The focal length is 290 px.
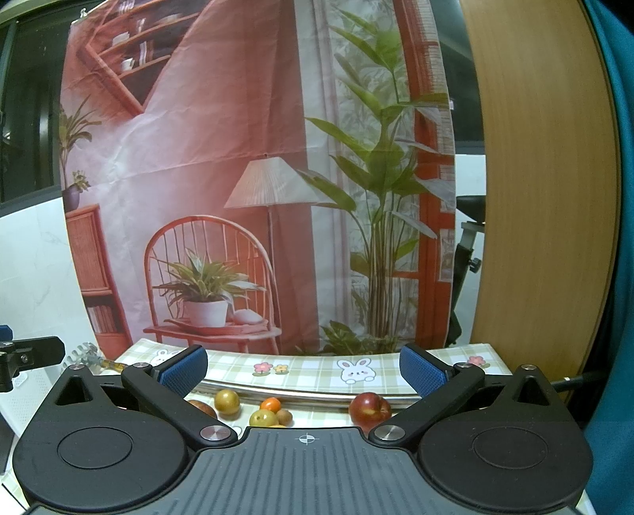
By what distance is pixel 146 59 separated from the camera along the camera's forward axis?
0.598 m

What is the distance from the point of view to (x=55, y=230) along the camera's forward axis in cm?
101.0

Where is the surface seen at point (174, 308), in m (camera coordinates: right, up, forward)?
(-0.402, -0.092, 0.851)

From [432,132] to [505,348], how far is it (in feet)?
1.796

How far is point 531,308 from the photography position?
0.467 metres

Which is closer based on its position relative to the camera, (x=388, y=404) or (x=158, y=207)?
(x=388, y=404)

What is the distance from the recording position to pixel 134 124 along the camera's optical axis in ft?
2.198

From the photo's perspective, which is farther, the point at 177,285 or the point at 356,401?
the point at 177,285

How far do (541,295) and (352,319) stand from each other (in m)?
0.508

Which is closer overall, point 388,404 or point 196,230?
point 388,404

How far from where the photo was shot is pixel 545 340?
0.440 meters

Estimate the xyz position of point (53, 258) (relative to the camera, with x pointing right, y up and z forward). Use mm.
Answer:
(-1192, 93, 1033)

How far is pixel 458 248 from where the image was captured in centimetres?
95.4

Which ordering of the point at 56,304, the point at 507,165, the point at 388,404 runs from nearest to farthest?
1. the point at 388,404
2. the point at 507,165
3. the point at 56,304

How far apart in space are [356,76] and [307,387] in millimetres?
726

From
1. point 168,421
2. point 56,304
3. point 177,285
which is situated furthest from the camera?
point 56,304

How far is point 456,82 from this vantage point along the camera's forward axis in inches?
39.82

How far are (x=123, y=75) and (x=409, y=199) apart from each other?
3.020 feet

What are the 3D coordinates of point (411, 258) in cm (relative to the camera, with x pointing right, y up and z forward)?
(28.1, 5.2, 74.8)

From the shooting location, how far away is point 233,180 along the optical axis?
2.346ft

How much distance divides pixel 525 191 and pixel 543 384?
1.796ft

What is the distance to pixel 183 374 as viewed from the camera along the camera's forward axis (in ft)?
0.350

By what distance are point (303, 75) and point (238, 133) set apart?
0.225 meters
